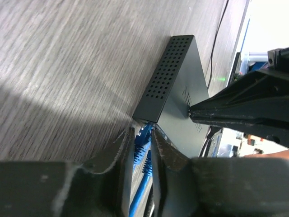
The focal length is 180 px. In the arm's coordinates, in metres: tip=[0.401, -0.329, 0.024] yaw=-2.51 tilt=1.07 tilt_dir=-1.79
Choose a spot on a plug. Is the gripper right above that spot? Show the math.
Plug: pixel (145, 137)
Going straight down, the gripper lands at: (131, 128)
Gap right in the picture: about 0.003 m
Gap up in the picture: about -0.007 m
Picture right, in the arm's axes = (cos(yaw), sin(yaw)) = (cos(-2.51), sin(-2.51)) = (-0.807, -0.590)
Picture up, in the arm's axes = (-sin(yaw), cos(yaw)) = (0.590, -0.807)
Move = gap right * picture right + gap up * picture up = 0.003 * (-0.807, -0.590) + (-0.007) * (0.590, -0.807) = (-0.007, 0.004) m
Target = tip + move = (0.401, -0.329) + (-0.007, 0.004) = (0.394, -0.325) m
Distance to move = sqrt((-0.007)^2 + 0.004^2) = 0.008 m
Lined up (within 0.02 m)? 0.008 < 0.02, so yes
